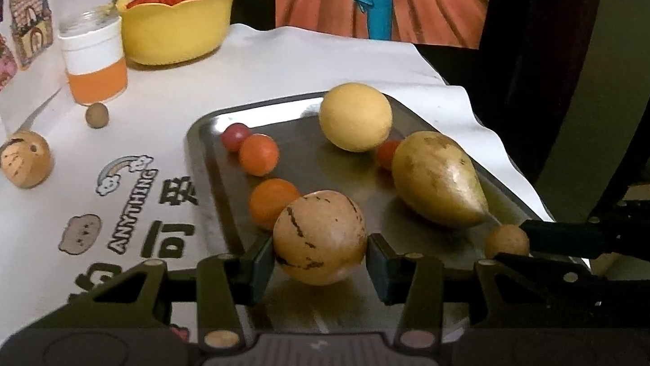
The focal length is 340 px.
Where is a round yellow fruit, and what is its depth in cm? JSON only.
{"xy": [355, 114], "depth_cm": 24.9}
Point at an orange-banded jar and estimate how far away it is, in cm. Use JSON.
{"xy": [90, 38], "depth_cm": 28.9}
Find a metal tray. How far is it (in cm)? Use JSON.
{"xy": [310, 162], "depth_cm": 26.3}
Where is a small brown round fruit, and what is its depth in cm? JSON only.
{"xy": [508, 238], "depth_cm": 15.3}
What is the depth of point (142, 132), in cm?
29.3
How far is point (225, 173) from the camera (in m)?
0.25
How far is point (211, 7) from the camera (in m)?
0.38
